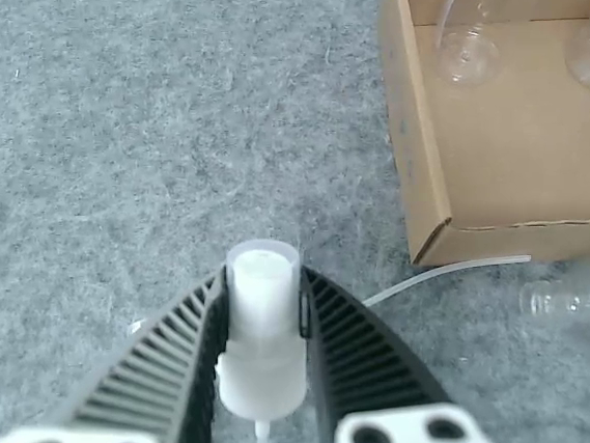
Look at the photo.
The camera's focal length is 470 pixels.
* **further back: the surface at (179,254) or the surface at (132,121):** the surface at (132,121)
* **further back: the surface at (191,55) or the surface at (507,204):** the surface at (191,55)
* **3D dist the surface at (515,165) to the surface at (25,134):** 311 mm
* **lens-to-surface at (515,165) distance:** 284 mm
